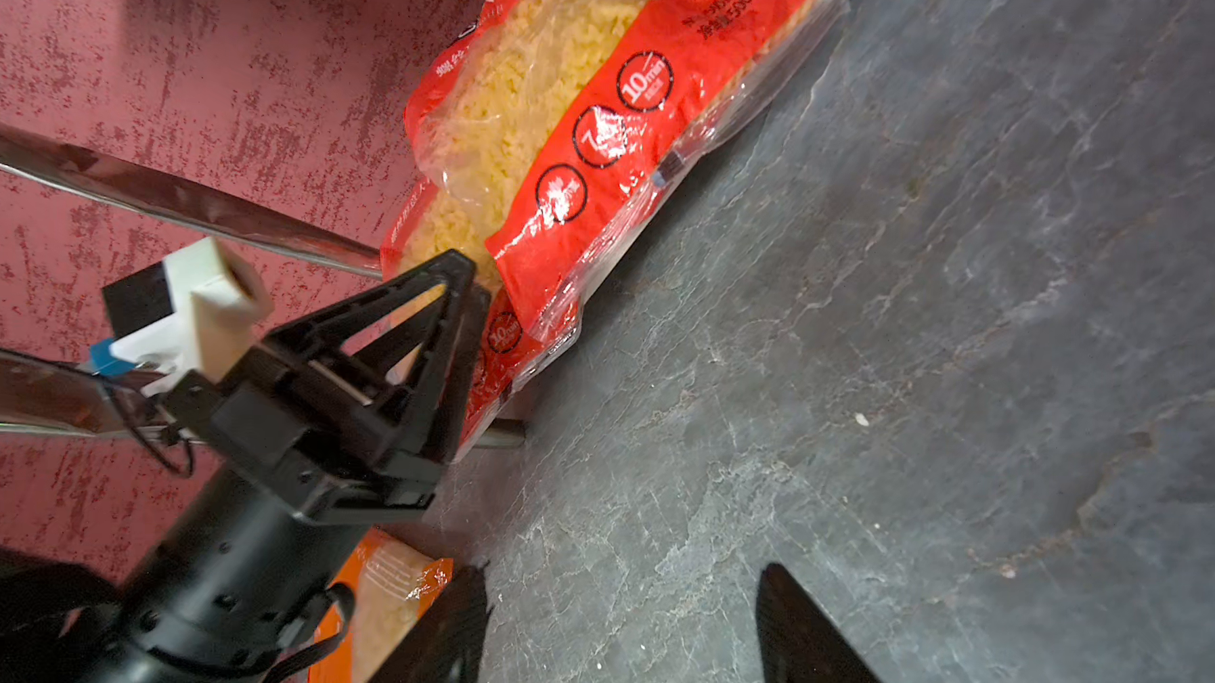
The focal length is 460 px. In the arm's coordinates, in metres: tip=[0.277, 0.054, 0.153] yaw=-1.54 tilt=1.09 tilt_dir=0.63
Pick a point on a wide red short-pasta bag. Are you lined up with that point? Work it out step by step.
Wide red short-pasta bag: at (628, 49)
Spot straight below the gripper: (867, 551)
Offset right in the image ≈ -0.015 m
Offset up in the image ≈ 0.180 m
Image right, in the arm's axes = (cos(yaw), sin(yaw)) = (cos(-1.54), sin(-1.54)) = (0.031, -1.000)
Image up, in the arm's axes = (-sin(yaw), cos(yaw)) = (1.000, 0.031)
Move = offset right × image right + offset up × image up = -0.015 × (0.031, -1.000) + 0.180 × (1.000, 0.031) = (0.180, 0.021) m
Target = tip + move = (0.277, 0.054) + (0.180, 0.021) = (0.457, 0.075) m
Length of the move = √(0.180² + 0.021²) = 0.181 m
Lined up (within 0.02 m)? 0.181 ≥ 0.02, so no
